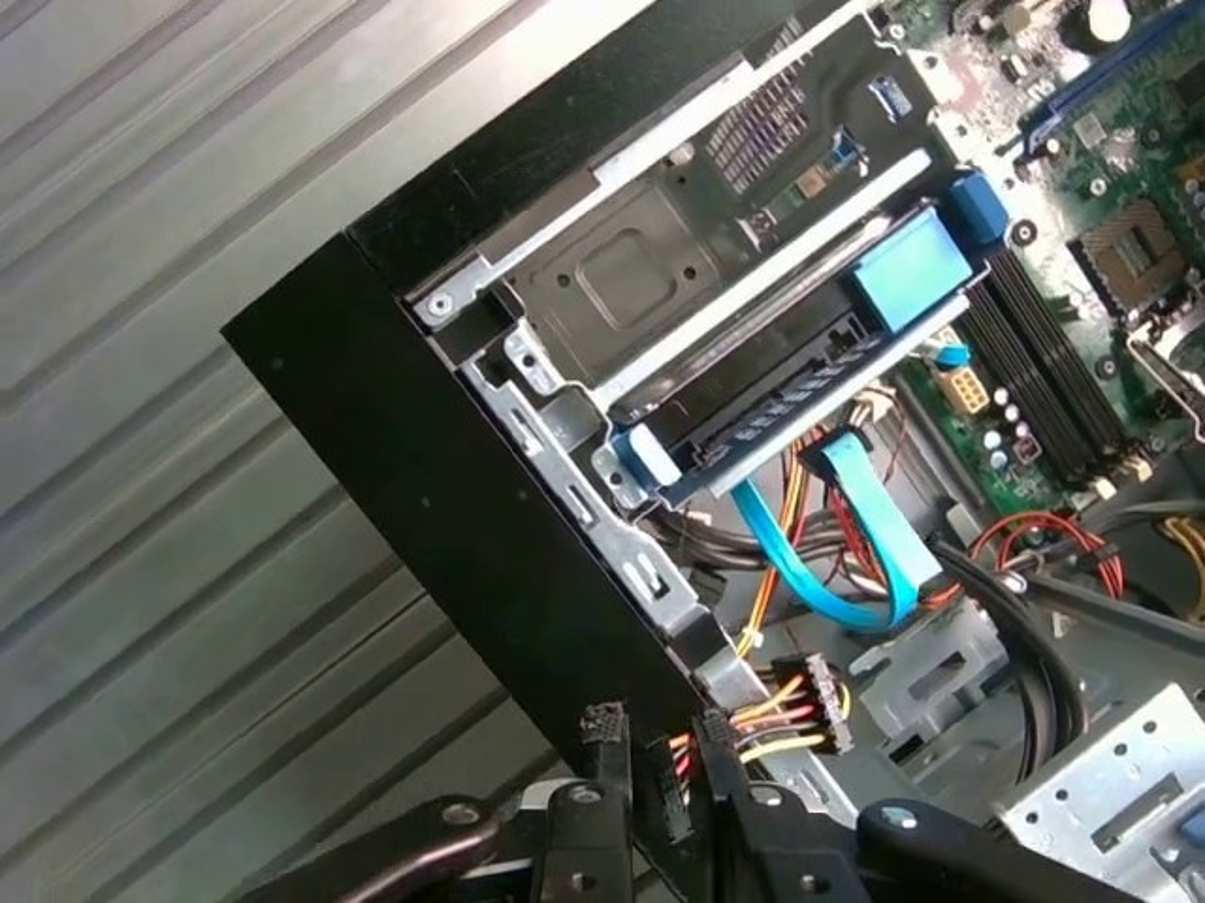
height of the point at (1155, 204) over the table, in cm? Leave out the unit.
1.6
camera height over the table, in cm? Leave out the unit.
34.5
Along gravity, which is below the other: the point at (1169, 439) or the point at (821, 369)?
point at (1169, 439)
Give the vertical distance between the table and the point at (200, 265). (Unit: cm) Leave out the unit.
0.0
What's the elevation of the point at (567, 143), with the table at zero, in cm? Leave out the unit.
17.6
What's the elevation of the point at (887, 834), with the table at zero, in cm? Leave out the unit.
25.4
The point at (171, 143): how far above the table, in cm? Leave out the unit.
0.0
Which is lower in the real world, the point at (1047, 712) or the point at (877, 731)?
point at (877, 731)
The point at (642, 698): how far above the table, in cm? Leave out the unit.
17.6
